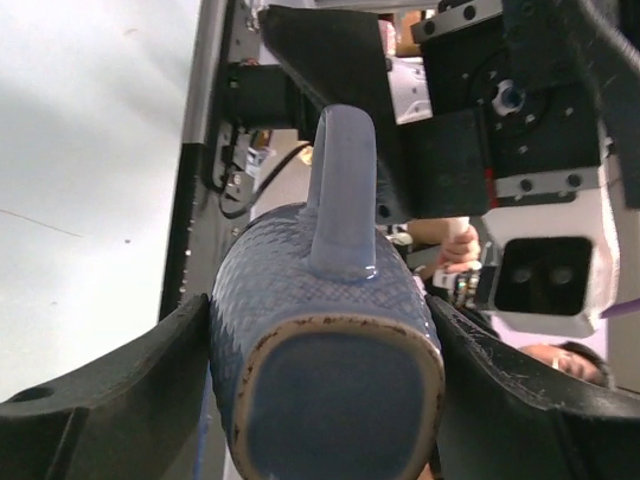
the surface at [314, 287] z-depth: 9.2cm
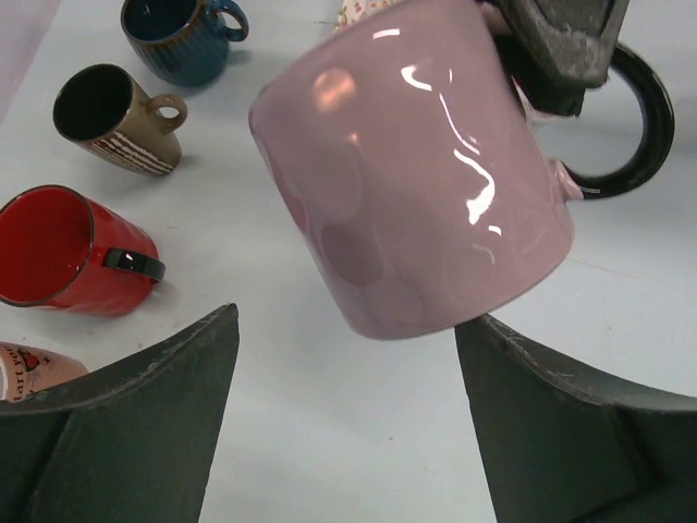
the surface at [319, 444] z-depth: 31.4cm
